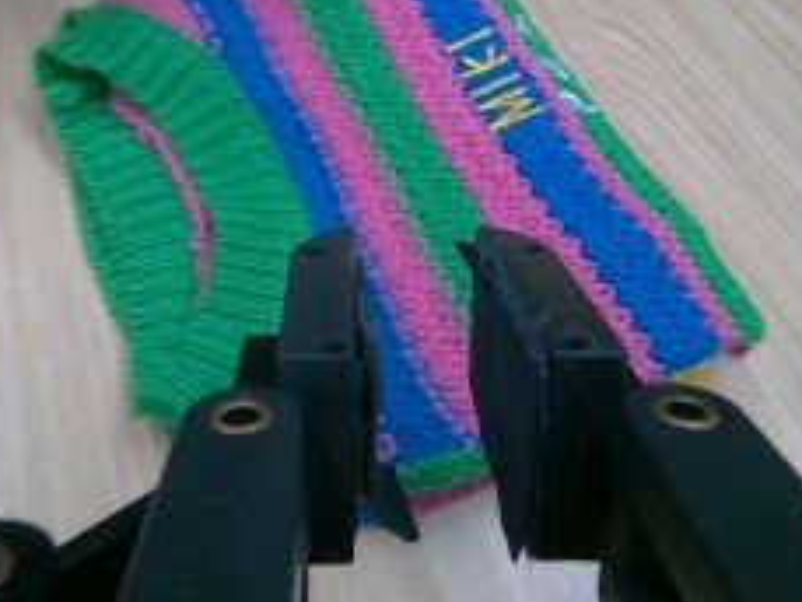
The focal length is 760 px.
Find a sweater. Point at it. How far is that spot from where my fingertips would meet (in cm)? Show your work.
Where the fingertips would meet: pixel (412, 281), depth ≈ 11.2 cm
Sweater: pixel (401, 113), depth ≈ 19.1 cm
Forward = object depth − fingertip depth = 19.1 − 11.2 = 7.9 cm
Right of the fingertips ≈ 0.3 cm
Down from the fingertips ≈ -3.7 cm
Straight-line distance = √(forward² + right² + down²) = √(7.9² + 0.3² + (-3.7)²) = 8.7 cm
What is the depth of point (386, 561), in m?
0.154
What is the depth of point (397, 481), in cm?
13.4
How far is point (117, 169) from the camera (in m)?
0.187
